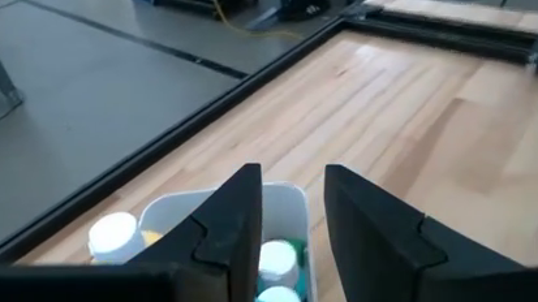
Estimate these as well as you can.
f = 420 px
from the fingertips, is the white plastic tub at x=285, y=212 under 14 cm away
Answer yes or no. No.
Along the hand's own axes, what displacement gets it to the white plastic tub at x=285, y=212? Right: 1.4 cm, then down: 14.6 cm, then forward: 21.1 cm.
